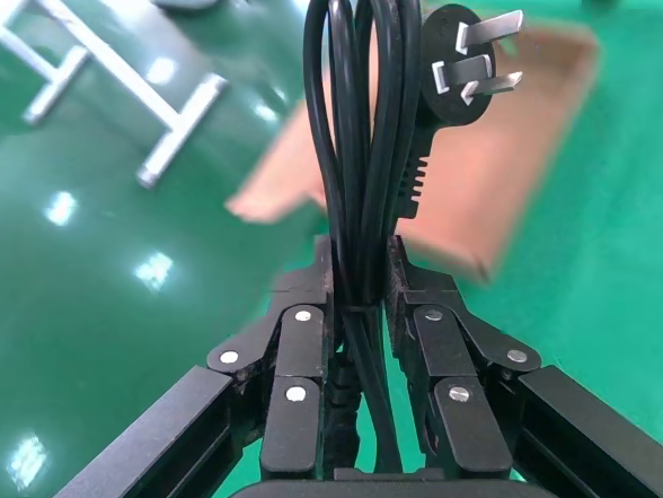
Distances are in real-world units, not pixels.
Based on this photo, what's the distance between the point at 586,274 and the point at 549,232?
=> Approximately 5 cm
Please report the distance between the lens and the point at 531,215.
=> Approximately 44 cm
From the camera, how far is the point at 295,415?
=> Approximately 9 cm
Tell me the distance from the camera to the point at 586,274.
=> Approximately 40 cm
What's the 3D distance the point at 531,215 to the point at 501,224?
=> Approximately 3 cm
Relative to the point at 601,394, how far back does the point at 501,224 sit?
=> Approximately 7 cm
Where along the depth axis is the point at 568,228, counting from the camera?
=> Approximately 42 cm
